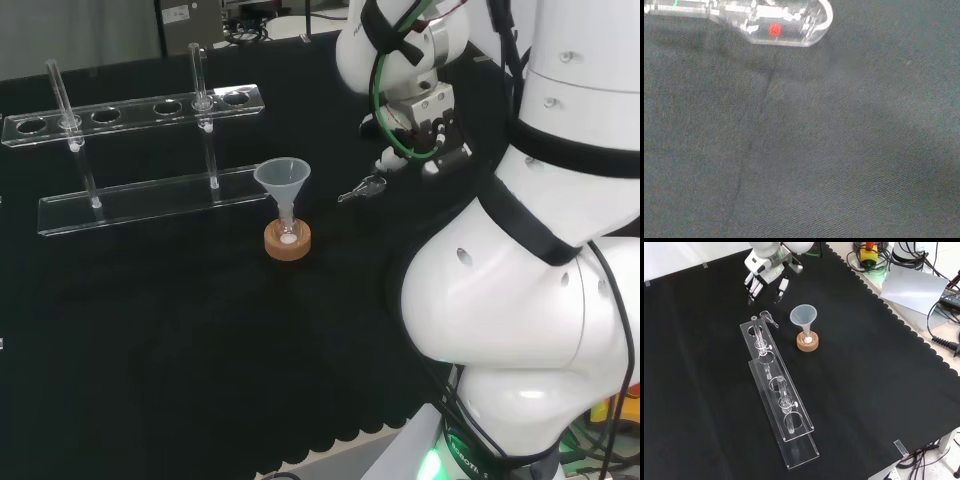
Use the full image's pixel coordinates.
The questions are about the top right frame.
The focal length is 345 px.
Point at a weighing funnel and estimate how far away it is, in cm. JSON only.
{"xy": [757, 11], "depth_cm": 19.7}
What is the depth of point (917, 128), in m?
0.201
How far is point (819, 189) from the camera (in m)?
0.173
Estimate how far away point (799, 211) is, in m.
0.166
